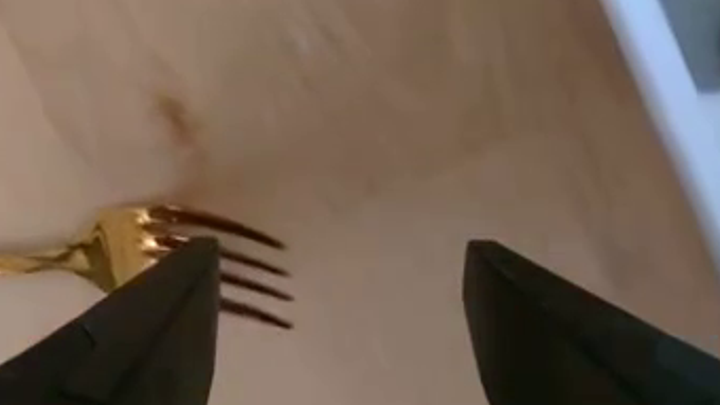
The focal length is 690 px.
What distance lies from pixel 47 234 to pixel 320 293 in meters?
0.06

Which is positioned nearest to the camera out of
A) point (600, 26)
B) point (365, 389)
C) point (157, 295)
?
point (157, 295)

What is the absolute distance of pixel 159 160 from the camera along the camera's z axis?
0.15 m

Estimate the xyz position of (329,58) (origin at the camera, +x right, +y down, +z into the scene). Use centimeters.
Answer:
(-0.6, -2.9, 13.9)

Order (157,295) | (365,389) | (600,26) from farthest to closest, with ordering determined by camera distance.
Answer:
(365,389)
(600,26)
(157,295)

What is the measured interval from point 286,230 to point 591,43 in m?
0.07

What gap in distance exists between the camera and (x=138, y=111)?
143 mm

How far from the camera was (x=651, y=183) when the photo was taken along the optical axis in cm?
14.4

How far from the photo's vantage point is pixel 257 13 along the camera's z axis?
0.449 feet

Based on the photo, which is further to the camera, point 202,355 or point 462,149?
point 462,149

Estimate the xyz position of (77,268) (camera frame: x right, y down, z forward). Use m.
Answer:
(-0.065, 0.015, 0.153)

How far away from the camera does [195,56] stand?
0.14 m

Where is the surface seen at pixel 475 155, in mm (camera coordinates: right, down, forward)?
(23, -10, 144)

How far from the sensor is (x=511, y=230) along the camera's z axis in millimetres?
148

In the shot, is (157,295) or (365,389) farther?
(365,389)

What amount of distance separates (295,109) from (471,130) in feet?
0.12

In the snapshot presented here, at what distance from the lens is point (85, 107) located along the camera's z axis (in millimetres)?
143

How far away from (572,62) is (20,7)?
114mm

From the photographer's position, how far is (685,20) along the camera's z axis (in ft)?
0.42

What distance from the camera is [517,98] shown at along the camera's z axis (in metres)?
0.14

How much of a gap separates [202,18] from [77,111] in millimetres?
35

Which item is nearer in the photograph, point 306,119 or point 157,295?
point 157,295

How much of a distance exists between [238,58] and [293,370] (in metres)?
0.07
